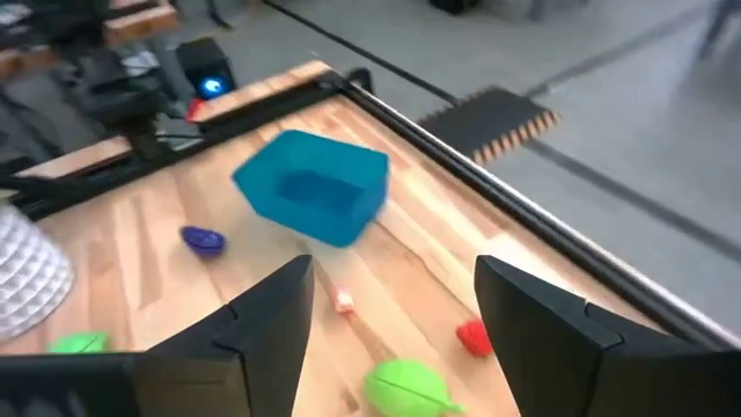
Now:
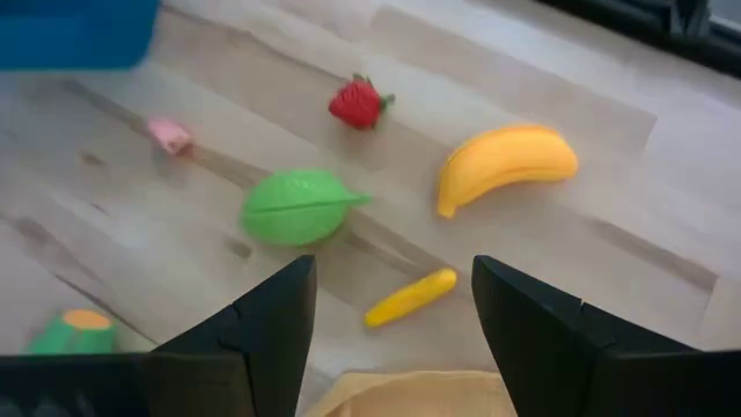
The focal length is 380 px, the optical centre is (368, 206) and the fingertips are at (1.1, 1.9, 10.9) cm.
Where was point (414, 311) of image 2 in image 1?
out of view
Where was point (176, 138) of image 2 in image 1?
[347, 304]
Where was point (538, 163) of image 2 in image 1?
out of view
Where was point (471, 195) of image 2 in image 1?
out of view
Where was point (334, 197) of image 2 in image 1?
[436, 396]
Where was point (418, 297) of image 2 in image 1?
out of view
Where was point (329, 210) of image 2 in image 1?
[429, 404]
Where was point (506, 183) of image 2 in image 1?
out of view
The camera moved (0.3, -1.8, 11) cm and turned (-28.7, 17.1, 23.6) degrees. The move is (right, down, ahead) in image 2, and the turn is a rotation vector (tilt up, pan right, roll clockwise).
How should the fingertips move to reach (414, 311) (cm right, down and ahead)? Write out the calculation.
Match in image 1: out of view, so can't triangulate
Depth ~ 24.8 cm
Right of the camera = (x - centre x) * depth / focal length = (414 - 368) * 24.8 / 380 = 3.0 cm
Down from the camera = (y - centre y) * depth / focal length = (311 - 206) * 24.8 / 380 = 6.9 cm
Offset = (right, down, depth) - fingertips = (3.0, 6.9, 24.8) - (1.1, 1.9, 10.9) = (1.9, 5.0, 13.9) cm
Between the fingers? no
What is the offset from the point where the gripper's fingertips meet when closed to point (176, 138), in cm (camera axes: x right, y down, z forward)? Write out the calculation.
Match in image 1: (347, 304)
Lens distortion: small
Without the rotation = (347, 304) rotated by (28.7, -17.1, -23.6) degrees = (233, 139)
Parallax in x = 233 - 176 = 57 px
Pixels from centre = 233 - 368 = -135 px
Depth = (focal length * move right - pixels from centre * move ahead) / parallax = (380 * 0.3 - (-135) * 11) / 57 = (114 - (-1485)) / 57 = 1599 / 57 = 28.1 cm
Right of the camera = (x - centre x) * depth / focal length = (176 - 368) * 28.1 / 380 = -14.2 cm
Down from the camera = (y - centre y) * depth / focal length = (138 - 206) * 28.1 / 380 = -5.0 cm
Offset = (right, down, depth) - fingertips = (-14.2, -5.0, 28.1) - (1.1, 1.9, 10.9) = (-15.3, -6.9, 17.2) cm
Between the fingers? no
